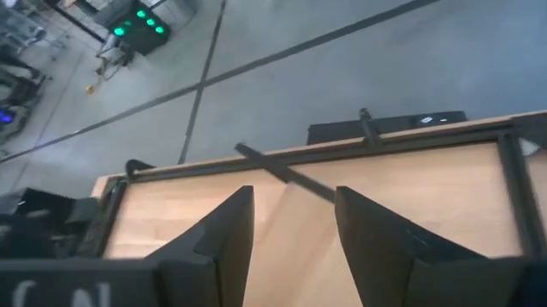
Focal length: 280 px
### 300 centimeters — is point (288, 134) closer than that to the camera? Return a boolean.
true

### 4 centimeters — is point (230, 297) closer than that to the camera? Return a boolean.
false

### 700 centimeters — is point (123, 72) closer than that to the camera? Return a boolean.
true

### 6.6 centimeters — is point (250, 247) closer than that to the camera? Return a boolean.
false

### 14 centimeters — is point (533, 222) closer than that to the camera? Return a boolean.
false

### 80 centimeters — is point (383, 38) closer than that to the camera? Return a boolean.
false

